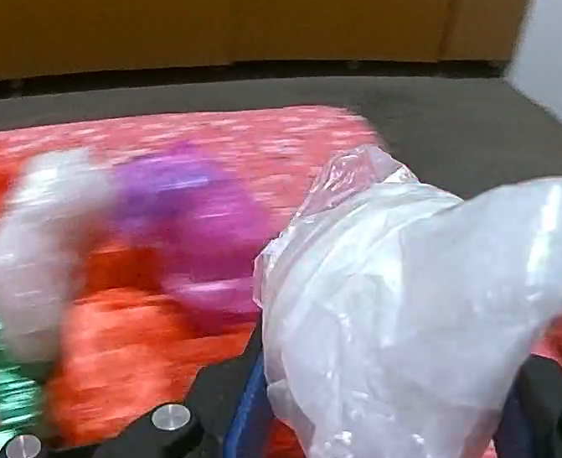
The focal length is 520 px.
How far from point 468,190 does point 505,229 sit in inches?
51.56

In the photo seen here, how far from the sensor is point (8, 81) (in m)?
1.484

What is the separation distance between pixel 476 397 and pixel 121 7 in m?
1.600

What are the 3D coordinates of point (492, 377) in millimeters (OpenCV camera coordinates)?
(33, 24, 76)

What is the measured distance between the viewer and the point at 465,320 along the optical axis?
0.077 metres

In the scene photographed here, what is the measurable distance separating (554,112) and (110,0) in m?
1.614

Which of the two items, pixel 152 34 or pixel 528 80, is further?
pixel 528 80

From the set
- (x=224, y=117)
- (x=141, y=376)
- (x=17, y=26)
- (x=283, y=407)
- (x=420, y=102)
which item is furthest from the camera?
(x=420, y=102)

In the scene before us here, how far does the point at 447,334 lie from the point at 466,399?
1.1 cm

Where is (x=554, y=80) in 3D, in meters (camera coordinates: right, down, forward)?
(1.018, -0.555, 1.688)

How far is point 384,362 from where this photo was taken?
8.2 centimetres

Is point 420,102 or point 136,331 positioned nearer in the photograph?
point 136,331

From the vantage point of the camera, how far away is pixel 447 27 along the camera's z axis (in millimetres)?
1726

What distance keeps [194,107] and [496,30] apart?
46.89 inches

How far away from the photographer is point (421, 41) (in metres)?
1.752

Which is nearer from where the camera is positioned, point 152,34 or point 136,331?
point 136,331

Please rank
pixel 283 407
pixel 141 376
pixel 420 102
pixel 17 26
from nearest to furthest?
pixel 283 407 → pixel 141 376 → pixel 17 26 → pixel 420 102

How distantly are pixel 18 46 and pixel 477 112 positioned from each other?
5.109 feet

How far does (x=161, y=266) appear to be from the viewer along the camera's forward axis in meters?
0.224

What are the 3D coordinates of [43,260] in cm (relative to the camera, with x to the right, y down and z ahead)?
(-10.0, 1.4, 20.1)

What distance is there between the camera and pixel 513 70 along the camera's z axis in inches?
74.62

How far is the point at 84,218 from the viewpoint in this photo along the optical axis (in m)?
0.224

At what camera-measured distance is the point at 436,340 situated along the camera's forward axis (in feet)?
0.259
